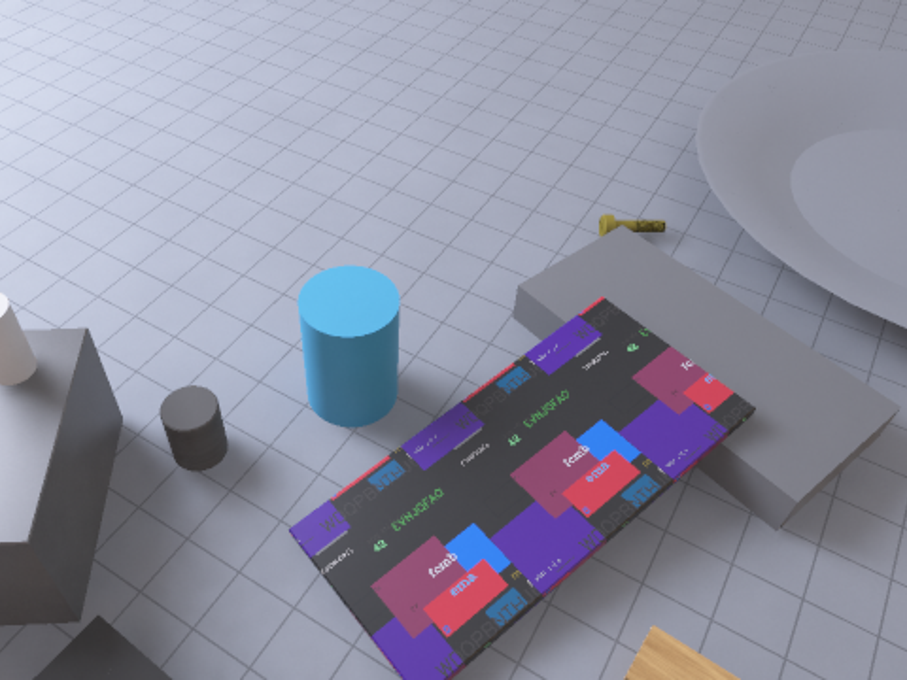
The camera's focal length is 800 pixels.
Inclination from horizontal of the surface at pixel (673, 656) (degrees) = 0°
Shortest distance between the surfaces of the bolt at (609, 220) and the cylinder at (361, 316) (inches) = 5 in
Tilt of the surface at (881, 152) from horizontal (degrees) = 0°
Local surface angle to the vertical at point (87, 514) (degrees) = 0°
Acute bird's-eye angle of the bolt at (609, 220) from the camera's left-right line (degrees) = 4°
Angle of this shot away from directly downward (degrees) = 43°
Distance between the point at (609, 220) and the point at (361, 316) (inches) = 6 in
